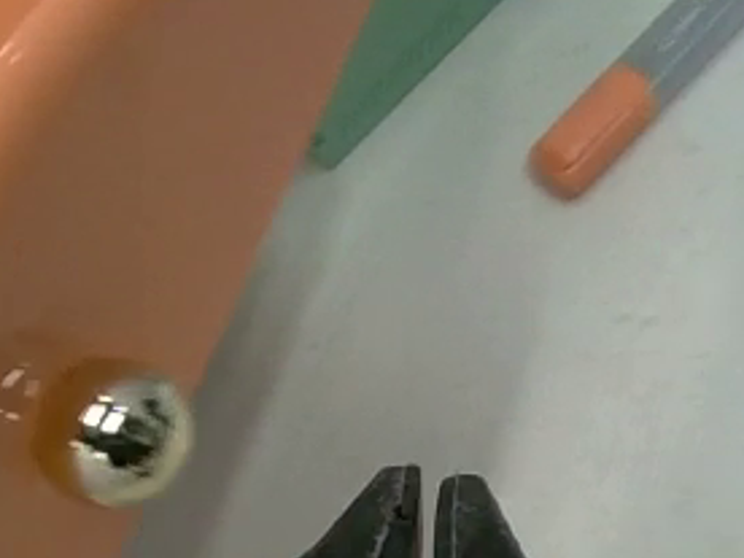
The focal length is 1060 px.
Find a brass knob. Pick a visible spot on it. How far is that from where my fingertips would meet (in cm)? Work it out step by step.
Where the fingertips would meet: at (429, 498), depth ≈ 14.9 cm
Brass knob: at (114, 438), depth ≈ 15.2 cm
Forward = object depth - fingertip depth = 15.2 - 14.9 = 0.3 cm
Right of the fingertips ≈ -4.5 cm
Down from the fingertips ≈ -0.8 cm
Distance = √(forward² + right² + down²) = √(0.3² + (-4.5)² + (-0.8)²) = 4.6 cm
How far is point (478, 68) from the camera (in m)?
0.39
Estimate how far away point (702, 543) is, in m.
0.33
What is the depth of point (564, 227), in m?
0.37
